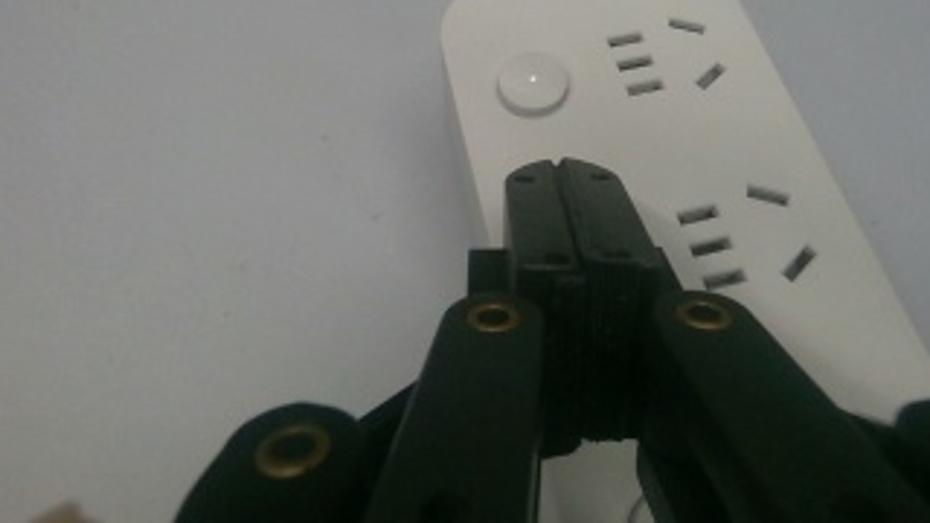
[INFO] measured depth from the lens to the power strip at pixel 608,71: 14cm
